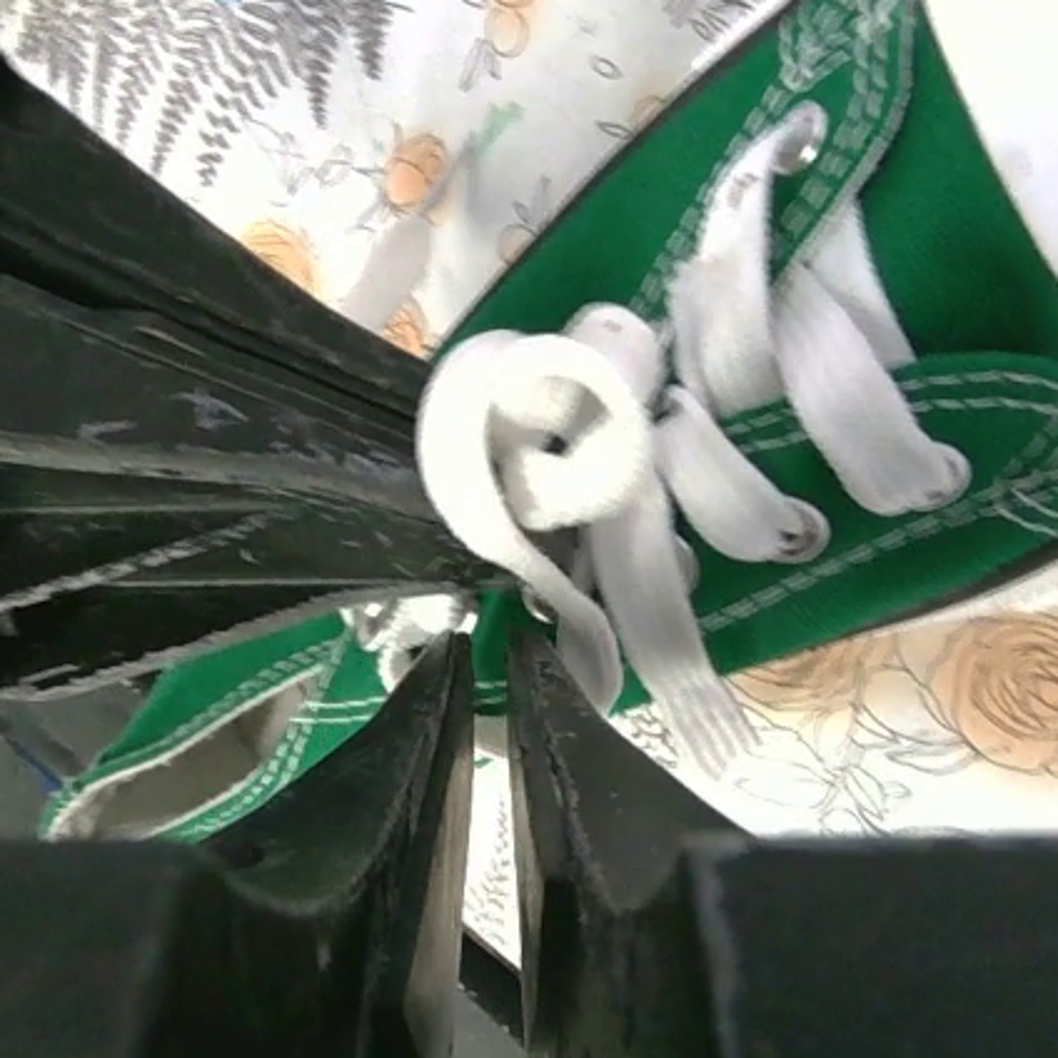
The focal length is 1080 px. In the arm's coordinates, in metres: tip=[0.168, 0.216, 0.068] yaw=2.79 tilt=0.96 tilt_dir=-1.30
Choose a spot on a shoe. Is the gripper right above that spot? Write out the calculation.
Shoe: pixel (1046, 258)
Going straight down, the gripper lands at: (718, 580)
Offset right in the picture: about 0.062 m
Offset up in the picture: about 0.051 m
Picture right, in the arm's axes = (cos(yaw), sin(yaw)) = (cos(2.79), sin(2.79)) = (-0.939, 0.344)
Picture up, in the arm's axes = (-sin(yaw), cos(yaw)) = (-0.344, -0.939)
Move = offset right * picture right + offset up * picture up = 0.062 * (-0.939, 0.344) + 0.051 * (-0.344, -0.939) = (-0.076, -0.027) m
Target = tip + move = (0.168, 0.216) + (-0.076, -0.027) = (0.092, 0.189) m
Length of the move = sqrt((-0.076)^2 + (-0.027)^2) = 0.081 m
Lined up (within 0.02 m)? 0.081 >= 0.02, so no
